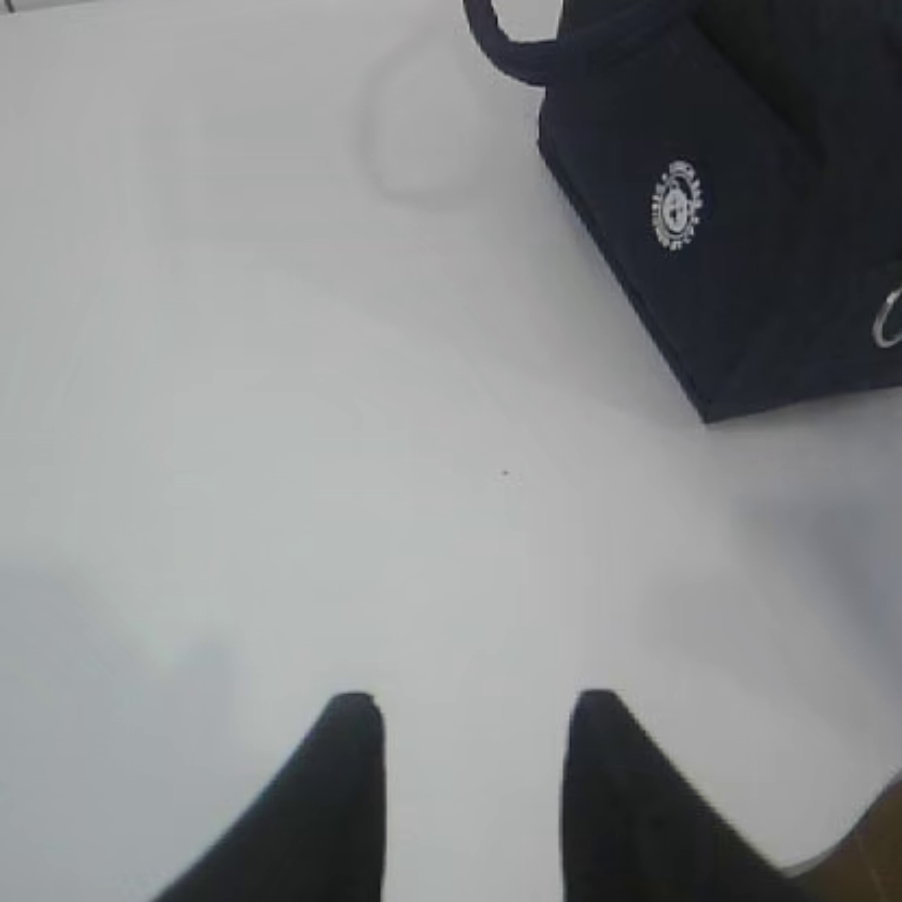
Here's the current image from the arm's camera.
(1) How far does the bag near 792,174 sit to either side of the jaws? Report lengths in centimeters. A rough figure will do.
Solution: Approximately 12 cm right.
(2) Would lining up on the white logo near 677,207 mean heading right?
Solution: yes
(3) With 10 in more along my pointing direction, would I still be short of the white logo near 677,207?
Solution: yes
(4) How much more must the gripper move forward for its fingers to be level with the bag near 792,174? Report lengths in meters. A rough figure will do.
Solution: About 0.30 m, forward only.
